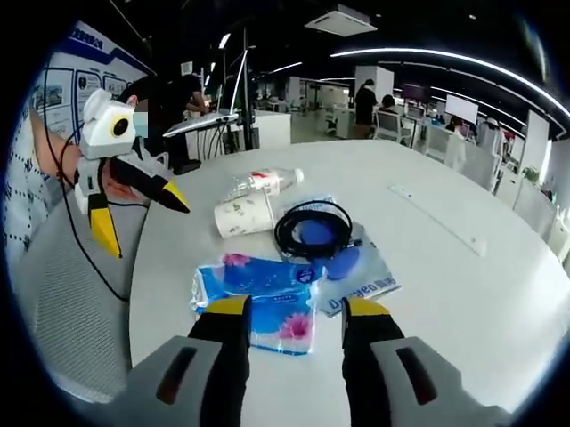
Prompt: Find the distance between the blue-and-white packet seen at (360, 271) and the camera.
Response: around 22.5 cm

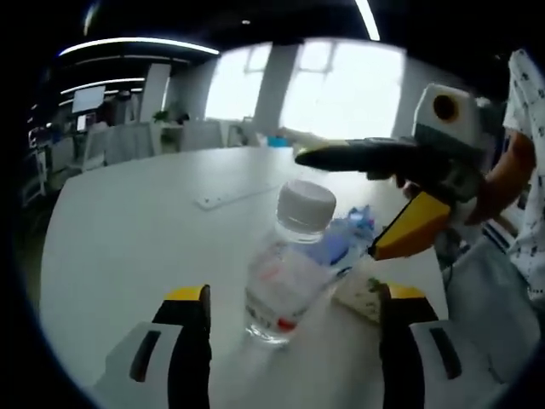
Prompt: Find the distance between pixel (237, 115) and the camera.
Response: around 319.0 cm

